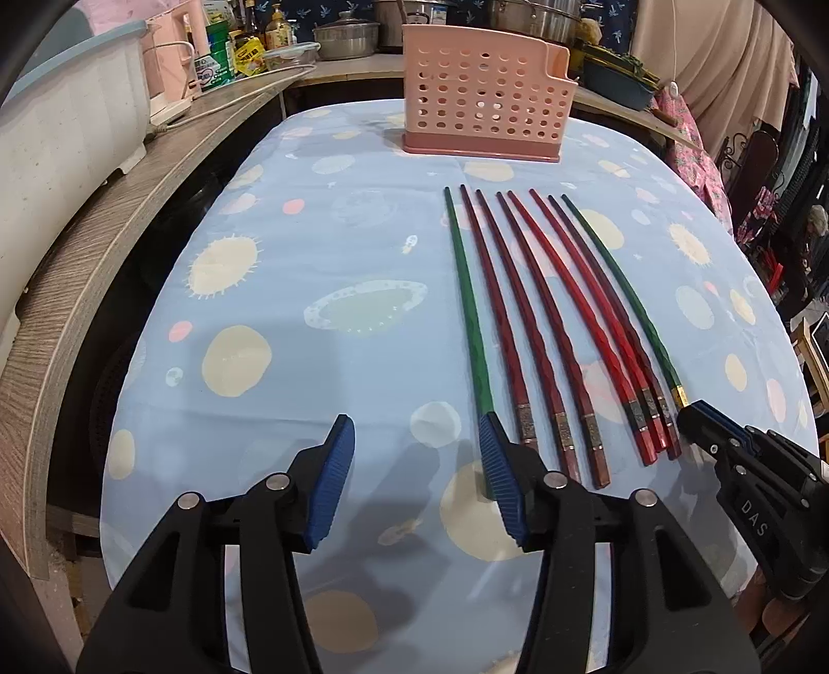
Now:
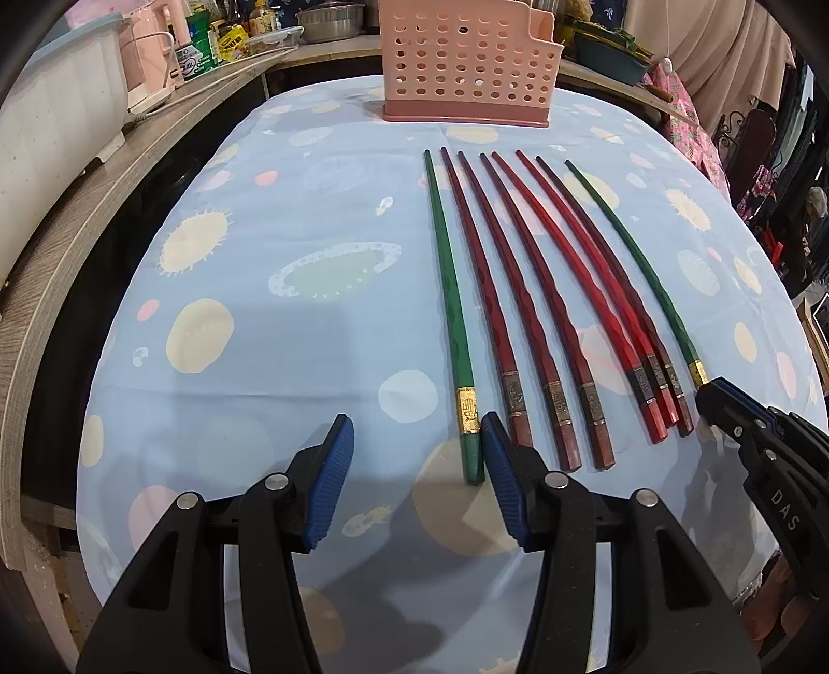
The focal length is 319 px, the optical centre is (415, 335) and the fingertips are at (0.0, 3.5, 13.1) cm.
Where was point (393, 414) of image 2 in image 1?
[423, 440]
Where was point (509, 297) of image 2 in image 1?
[523, 337]
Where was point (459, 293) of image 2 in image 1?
[481, 333]
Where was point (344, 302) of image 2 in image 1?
[377, 338]
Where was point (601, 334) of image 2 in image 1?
[602, 370]
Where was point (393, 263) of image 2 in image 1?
[420, 302]
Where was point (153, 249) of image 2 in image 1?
[179, 268]
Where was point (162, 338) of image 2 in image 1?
[197, 360]
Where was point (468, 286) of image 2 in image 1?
[487, 326]
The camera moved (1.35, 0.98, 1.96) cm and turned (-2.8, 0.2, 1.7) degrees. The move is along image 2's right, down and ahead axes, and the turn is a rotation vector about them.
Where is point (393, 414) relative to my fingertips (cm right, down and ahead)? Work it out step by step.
Match in image 1: (423, 440)
Lens distortion: small
Corrected for the turn = (423, 440) rotated by (2.8, -0.2, -1.7) degrees = (425, 423)
Shift in x = 425 - 393 = 32 px
Pixels from centre = 425 - 415 = 10 px
Depth = (focal length · move right - pixels from centre · move ahead) / shift = (319 · 1.35 - 10 · 1.96) / 32 = (430.65 - 19.6) / 32 = 411.05 / 32 = 12.8 cm
Right of the camera = (x - centre x) · depth / focal length = (393 - 415) · 12.8 / 319 = -0.9 cm
Down from the camera = (y - centre y) · depth / focal length = (414 - 335) · 12.8 / 319 = 3.2 cm
From the fingertips = (right, down, depth) - fingertips = (-0.9, 3.2, 12.8) - (0.0, 3.5, 13.1) = (-0.9, -0.3, -0.3) cm
Between the fingers? yes
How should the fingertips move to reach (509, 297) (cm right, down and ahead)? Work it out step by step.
Match in image 1: (523, 337)
Lens distortion: small
Corrected for the turn = (523, 337) rotated by (2.8, -0.2, -1.7) degrees = (522, 318)
Shift in y = 318 - 297 = 21 px
Pixels from centre = 318 - 335 = -17 px
Depth = (focal length · move down - pixels from centre · move ahead) / shift = (319 · 0.98 - (-17) · 1.96) / 21 = (312.62 - (-33.32)) / 21 = 345.94 / 21 = 16.5 cm
Right of the camera = (x - centre x) · depth / focal length = (509 - 415) · 16.5 / 319 = 4.9 cm
Down from the camera = (y - centre y) · depth / focal length = (297 - 335) · 16.5 / 319 = -2.0 cm
From the fingertips = (right, down, depth) - fingertips = (4.9, -2.0, 16.5) - (0.0, 3.5, 13.1) = (4.9, -5.5, 3.4) cm
Between the fingers? no
